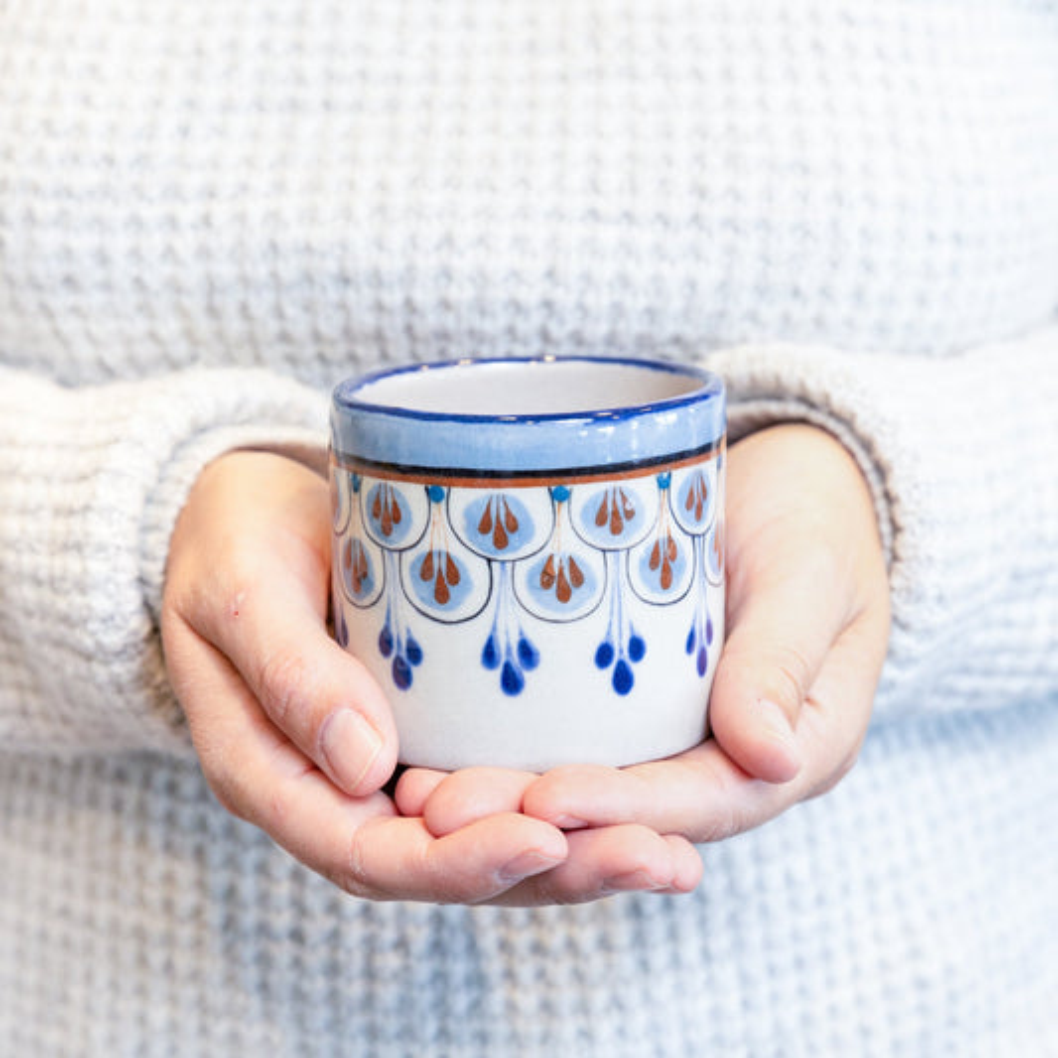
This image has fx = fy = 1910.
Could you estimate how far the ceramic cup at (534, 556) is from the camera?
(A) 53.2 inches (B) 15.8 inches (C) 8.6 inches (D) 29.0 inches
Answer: B
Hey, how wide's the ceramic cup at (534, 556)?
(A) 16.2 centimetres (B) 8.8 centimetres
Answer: B
